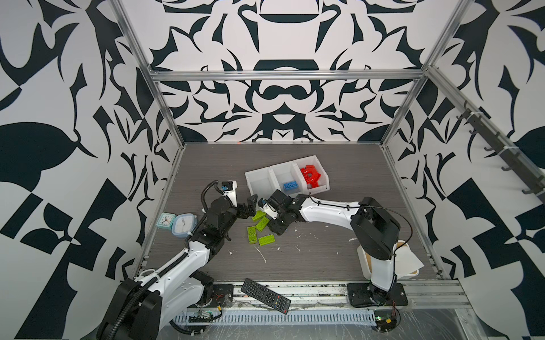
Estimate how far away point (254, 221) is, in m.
0.93
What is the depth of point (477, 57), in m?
0.72
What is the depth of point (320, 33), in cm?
83.9
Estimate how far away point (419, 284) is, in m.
0.79
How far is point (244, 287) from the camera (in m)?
0.76
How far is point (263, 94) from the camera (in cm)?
105.8
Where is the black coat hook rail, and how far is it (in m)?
(498, 143), 0.614 m
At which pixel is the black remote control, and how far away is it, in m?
(278, 302), 0.732 m
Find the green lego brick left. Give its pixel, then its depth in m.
(252, 231), 0.891 m
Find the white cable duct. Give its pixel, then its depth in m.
(353, 315), 0.725 m
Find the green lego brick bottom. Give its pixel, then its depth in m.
(268, 239), 0.879 m
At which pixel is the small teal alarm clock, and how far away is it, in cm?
(166, 221), 91.2 cm
